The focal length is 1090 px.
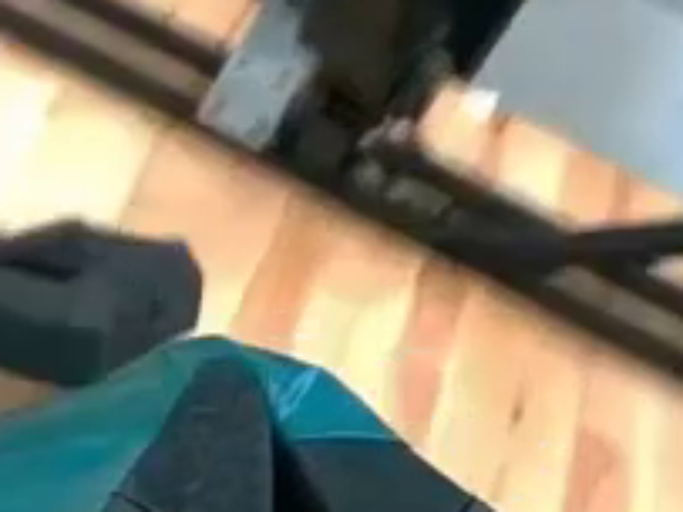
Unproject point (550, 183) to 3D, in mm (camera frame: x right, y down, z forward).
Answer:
(154, -55, 862)

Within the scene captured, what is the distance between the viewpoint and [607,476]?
0.710m

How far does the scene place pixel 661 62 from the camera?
265.8 cm

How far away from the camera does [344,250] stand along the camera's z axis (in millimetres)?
732

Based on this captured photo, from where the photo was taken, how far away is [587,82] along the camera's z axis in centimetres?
249.8

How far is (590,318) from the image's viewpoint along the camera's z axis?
77.2 centimetres

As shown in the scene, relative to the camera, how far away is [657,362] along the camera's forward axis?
783 mm

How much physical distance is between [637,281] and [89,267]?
0.636 m

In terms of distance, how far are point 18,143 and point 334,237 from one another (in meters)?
0.218

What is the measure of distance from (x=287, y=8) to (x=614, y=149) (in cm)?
166.1

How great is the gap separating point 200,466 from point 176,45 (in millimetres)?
715

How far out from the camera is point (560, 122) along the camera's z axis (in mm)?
2364

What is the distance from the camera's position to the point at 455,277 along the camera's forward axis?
76.1 centimetres

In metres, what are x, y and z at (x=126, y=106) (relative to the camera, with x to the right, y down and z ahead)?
(-0.148, -0.102, 0.730)

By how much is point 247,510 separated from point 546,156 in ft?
2.723

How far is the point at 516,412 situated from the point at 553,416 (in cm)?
2.7

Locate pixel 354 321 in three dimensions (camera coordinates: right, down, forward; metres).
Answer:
(0.006, 0.041, 0.699)

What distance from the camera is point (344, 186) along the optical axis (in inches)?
29.39
